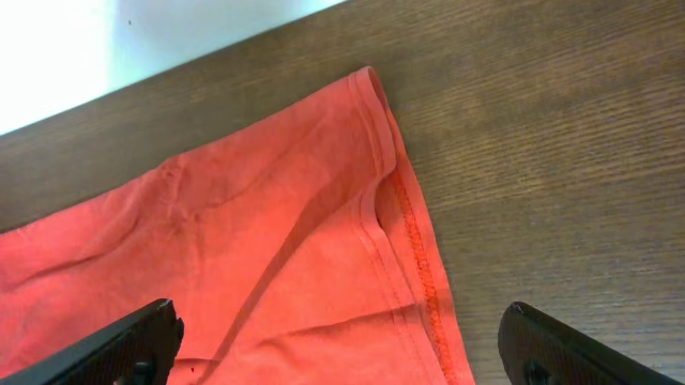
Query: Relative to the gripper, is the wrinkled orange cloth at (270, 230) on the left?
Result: yep
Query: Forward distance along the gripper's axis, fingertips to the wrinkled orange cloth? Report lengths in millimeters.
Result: roughly 125 mm
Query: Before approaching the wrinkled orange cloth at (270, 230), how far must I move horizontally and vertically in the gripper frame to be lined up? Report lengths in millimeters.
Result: left: 46 mm; down: 47 mm
